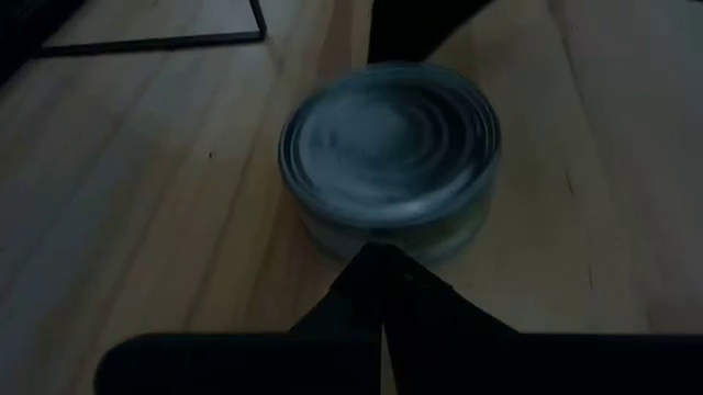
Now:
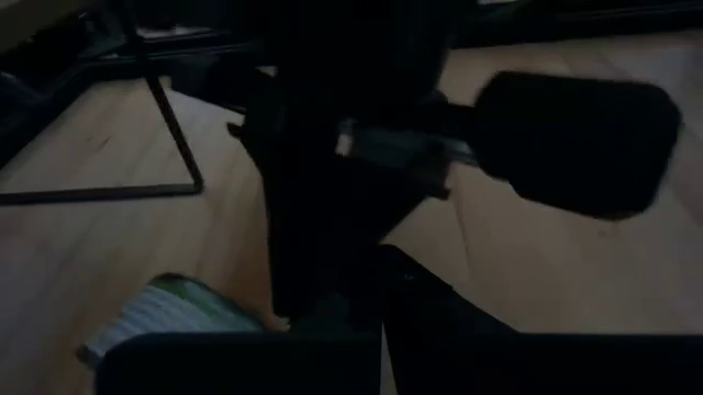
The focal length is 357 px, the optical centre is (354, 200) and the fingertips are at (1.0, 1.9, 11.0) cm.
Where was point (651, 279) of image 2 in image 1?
out of view
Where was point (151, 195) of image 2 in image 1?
[213, 43]
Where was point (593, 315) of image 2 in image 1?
out of view
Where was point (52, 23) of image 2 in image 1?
out of view
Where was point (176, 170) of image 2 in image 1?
[240, 18]
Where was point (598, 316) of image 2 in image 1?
out of view
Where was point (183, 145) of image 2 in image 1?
out of view
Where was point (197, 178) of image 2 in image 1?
[260, 24]
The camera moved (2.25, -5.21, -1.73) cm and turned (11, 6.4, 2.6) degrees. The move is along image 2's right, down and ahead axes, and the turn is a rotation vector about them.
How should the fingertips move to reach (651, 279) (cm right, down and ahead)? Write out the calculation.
In image 1: out of view, so can't triangulate
Depth: about 18.1 cm
Right of the camera: about 15.3 cm
Down from the camera: about 4.0 cm
Offset = (right, down, depth) - fingertips = (15.3, 4.0, 18.1) - (1.0, 1.9, 11.0) = (14.3, 2.1, 7.1) cm
Would closing now pinch that exact spot? no
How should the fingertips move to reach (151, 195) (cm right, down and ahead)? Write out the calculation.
In image 1: (213, 43)
Lens distortion: small
With the camera's turn undone = (213, 43) rotated by (-11, -6.4, -2.6) degrees = (170, 121)
Parallax in y = 121 - 195 = -74 px
Pixels from centre = 121 - 200 = -79 px
Depth = (focal length * move down - pixels from centre * move ahead) / parallax = (357 * (-5.21) - (-79) * (-1.73)) / (-74) = (-1859.97 - 136.67) / (-74) = -1996.64 / (-74) = 27.0 cm
Right of the camera = (x - centre x) * depth / focal length = (151 - 354) * 27.0 / 357 = -15.4 cm
Down from the camera = (y - centre y) * depth / focal length = (195 - 200) * 27.0 / 357 = -0.4 cm
Offset = (right, down, depth) - fingertips = (-15.4, -0.4, 27.0) - (1.0, 1.9, 11.0) = (-16.4, -2.3, 16.0) cm
Would closing now pinch that exact spot? no
